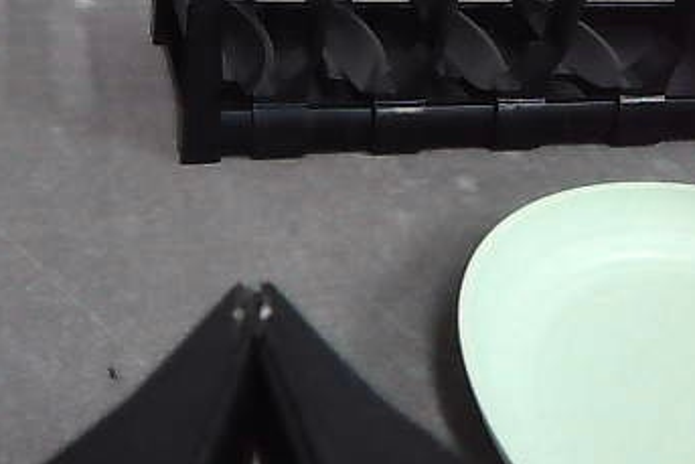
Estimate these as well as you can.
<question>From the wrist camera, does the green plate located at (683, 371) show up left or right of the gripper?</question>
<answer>right</answer>
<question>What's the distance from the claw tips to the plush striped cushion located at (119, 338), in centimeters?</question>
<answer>no plush striped cushion visible</answer>
